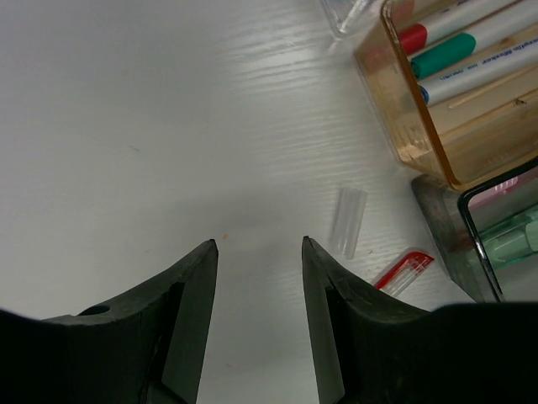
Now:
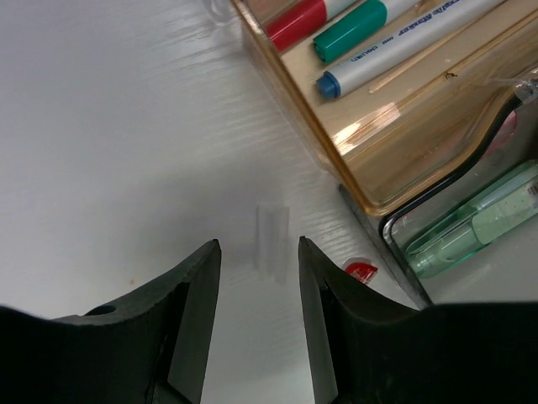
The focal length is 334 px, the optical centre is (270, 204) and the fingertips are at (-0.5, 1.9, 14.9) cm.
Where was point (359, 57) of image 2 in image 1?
[447, 77]
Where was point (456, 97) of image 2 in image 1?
[522, 121]
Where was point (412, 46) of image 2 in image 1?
[491, 74]
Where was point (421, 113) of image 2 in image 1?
[490, 130]
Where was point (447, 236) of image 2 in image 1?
[501, 238]
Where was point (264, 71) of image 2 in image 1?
[370, 77]
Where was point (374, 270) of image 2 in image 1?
[431, 260]
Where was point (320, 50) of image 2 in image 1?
[416, 68]
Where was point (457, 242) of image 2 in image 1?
[510, 245]
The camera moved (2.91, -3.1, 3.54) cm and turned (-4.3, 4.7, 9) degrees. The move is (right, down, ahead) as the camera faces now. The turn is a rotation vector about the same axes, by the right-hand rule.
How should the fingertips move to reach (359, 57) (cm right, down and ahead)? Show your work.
Match in image 1: (447, 77)
Lens distortion: small
With the camera's turn undone = (447, 77) rotated by (4.3, -4.7, -9) degrees = (395, 29)
Shift in x = 395 - 359 = 36 px
Pixels from centre = 395 - 270 = 125 px
Depth = (focal length * move right - pixels from centre * move ahead) / shift = (334 * 2.91 - 125 * 3.54) / 36 = (971.94 - 442.5) / 36 = 529.44 / 36 = 14.7 cm
Right of the camera = (x - centre x) * depth / focal length = (359 - 270) * 14.7 / 334 = 3.9 cm
Down from the camera = (y - centre y) * depth / focal length = (57 - 204) * 14.7 / 334 = -6.5 cm
From the fingertips = (right, down, depth) - fingertips = (3.9, -6.5, 14.7) - (-0.5, 1.9, 14.9) = (4.4, -8.4, -0.2) cm
Between the fingers? no
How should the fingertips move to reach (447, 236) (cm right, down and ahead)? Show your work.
Match in image 1: (501, 238)
Lens distortion: small
With the camera's turn undone = (501, 238) rotated by (4.3, -4.7, -9) degrees = (463, 179)
Shift in y = 179 - 236 = -57 px
Pixels from centre = 179 - 204 = -25 px
Depth = (focal length * move down - pixels from centre * move ahead) / shift = (334 * (-3.1) - (-25) * 3.54) / (-57) = (-1035.4 - (-88.5)) / (-57) = -946.9 / (-57) = 16.6 cm
Right of the camera = (x - centre x) * depth / focal length = (447 - 270) * 16.6 / 334 = 8.8 cm
Down from the camera = (y - centre y) * depth / focal length = (236 - 204) * 16.6 / 334 = 1.6 cm
From the fingertips = (right, down, depth) - fingertips = (8.8, 1.6, 16.6) - (-0.5, 1.9, 14.9) = (9.3, -0.3, 1.7) cm
Between the fingers? no
